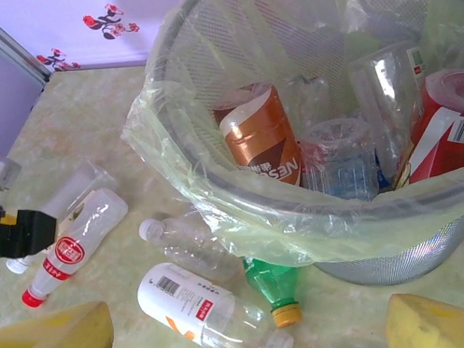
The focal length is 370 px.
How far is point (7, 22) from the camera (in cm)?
75.4
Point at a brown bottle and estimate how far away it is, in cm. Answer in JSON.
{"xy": [250, 116], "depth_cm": 26.5}
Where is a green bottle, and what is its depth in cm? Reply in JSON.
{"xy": [273, 280], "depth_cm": 39.8}
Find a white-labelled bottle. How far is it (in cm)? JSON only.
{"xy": [196, 308], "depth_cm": 39.6}
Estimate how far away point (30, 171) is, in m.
0.712
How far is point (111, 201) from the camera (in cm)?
54.2
